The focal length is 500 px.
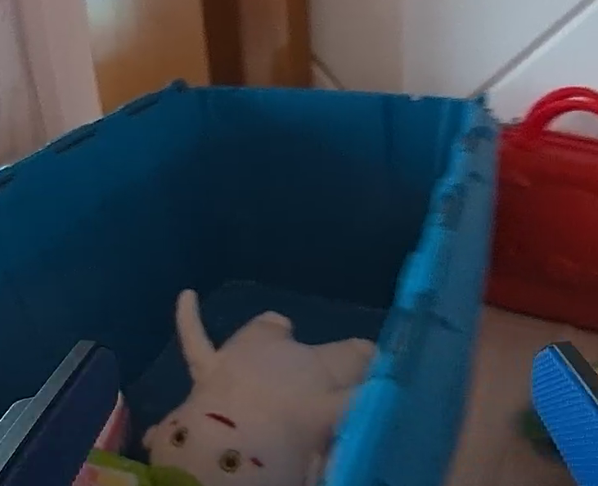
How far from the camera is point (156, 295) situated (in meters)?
0.622

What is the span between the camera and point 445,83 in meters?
0.685

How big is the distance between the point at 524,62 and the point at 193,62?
0.483 meters

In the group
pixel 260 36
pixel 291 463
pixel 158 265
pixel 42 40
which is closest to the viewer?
pixel 291 463

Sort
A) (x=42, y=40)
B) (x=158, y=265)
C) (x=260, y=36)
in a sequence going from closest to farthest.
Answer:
(x=158, y=265)
(x=260, y=36)
(x=42, y=40)

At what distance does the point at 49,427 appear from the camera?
3.25 inches

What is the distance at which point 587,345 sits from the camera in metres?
0.567

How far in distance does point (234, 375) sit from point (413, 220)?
0.954 feet

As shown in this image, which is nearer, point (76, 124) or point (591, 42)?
point (591, 42)

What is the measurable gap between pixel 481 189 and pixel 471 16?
1.306 ft

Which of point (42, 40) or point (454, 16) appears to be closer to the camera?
point (454, 16)

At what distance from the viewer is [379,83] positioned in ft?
2.428

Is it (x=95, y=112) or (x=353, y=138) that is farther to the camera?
(x=95, y=112)

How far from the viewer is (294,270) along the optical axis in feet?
2.345

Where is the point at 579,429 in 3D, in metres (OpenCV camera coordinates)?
(0.057, 0.040, 0.089)

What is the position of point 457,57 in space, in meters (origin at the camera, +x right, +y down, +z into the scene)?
(0.224, -0.260, 0.655)

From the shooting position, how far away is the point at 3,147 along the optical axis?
1.276m

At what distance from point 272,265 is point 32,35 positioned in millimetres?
1071

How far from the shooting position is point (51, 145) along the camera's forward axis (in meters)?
0.457

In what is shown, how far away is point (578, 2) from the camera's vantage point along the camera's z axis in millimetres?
523

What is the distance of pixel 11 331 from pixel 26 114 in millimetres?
1133

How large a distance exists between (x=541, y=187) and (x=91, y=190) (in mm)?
503

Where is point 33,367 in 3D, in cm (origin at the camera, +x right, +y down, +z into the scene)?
(-26.6, 12.9, 44.8)
